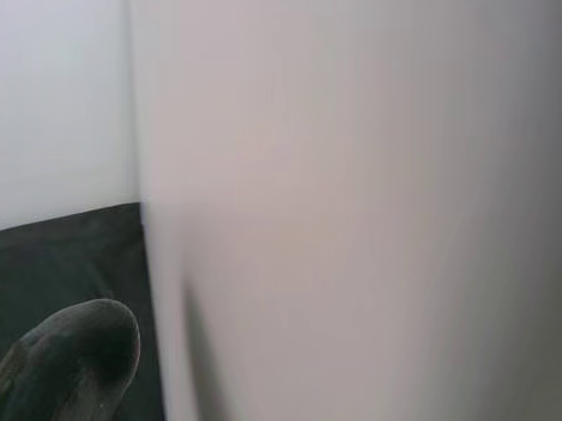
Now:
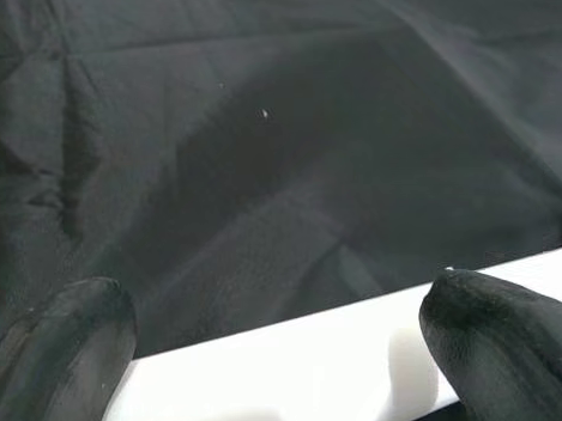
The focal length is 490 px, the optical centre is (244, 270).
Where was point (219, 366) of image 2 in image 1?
out of view
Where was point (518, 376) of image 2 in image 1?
on the gripper
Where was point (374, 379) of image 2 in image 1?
out of view
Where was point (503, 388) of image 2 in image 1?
on the gripper
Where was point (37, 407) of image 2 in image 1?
on the gripper
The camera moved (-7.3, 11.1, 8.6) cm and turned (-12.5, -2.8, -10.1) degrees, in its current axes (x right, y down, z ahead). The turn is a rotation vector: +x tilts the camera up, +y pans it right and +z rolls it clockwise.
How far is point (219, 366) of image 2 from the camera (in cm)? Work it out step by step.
Same point in image 1: out of view, so can't triangulate
Depth by eye ≈ 10.6 cm
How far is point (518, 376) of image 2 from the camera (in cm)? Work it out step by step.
Same point in image 1: it moves with the camera, so can't triangulate
Depth by eye ≈ 7.0 cm
